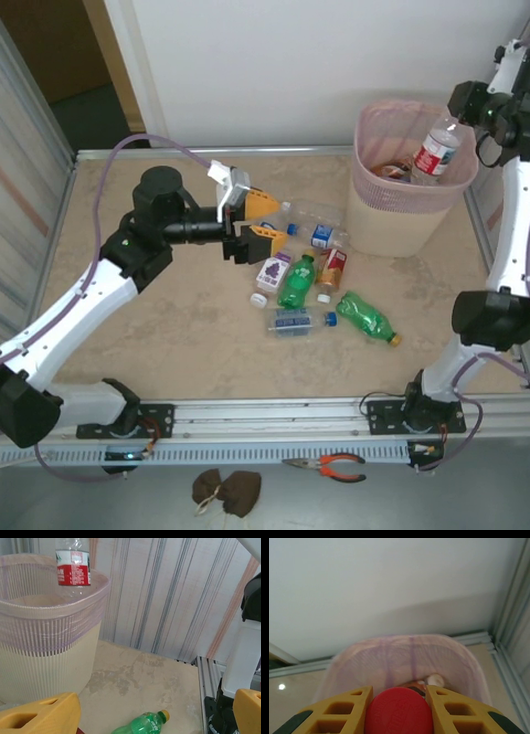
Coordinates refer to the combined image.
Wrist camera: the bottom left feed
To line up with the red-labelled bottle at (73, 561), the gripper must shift left.
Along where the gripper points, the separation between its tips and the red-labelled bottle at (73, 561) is 306 mm.
